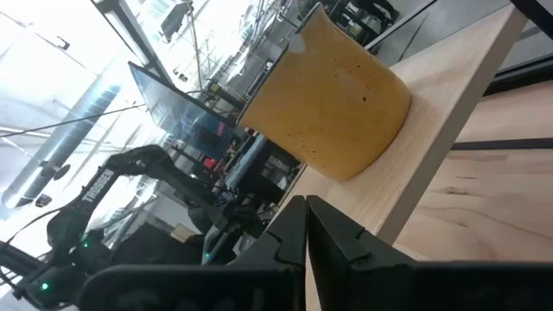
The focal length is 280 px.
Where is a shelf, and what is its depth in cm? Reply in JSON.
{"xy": [440, 130], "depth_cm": 15.4}
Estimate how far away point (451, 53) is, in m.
0.192
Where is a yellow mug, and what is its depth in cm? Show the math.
Pixel: (333, 104)
Endpoints: (276, 62), (386, 146)
Size in the image = √((386 - 276)² + (146 - 62)²) = 138 px
True size ≈ 9.2 cm
Distance = focal length × true size / size in the image = 280 × 9.2 / 138 = 18.7 cm
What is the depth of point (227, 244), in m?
1.114
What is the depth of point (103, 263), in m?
0.548
